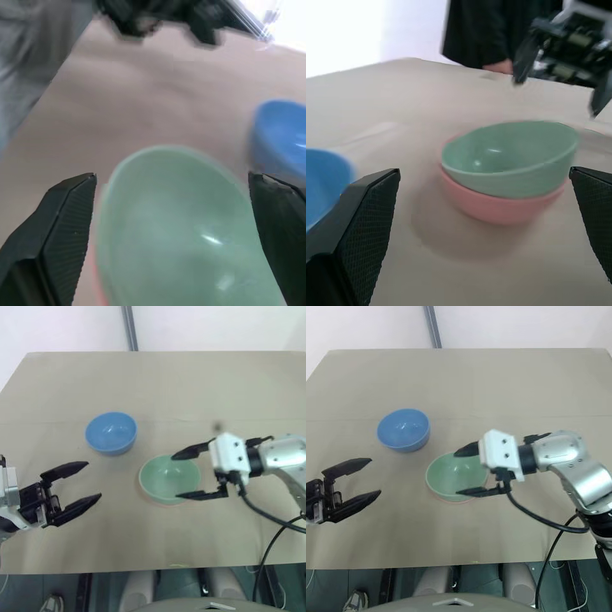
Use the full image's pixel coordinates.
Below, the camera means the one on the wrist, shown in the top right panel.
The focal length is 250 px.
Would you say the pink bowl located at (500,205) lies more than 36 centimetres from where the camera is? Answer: no
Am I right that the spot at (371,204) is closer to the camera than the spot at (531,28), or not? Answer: yes
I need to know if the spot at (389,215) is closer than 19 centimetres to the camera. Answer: yes
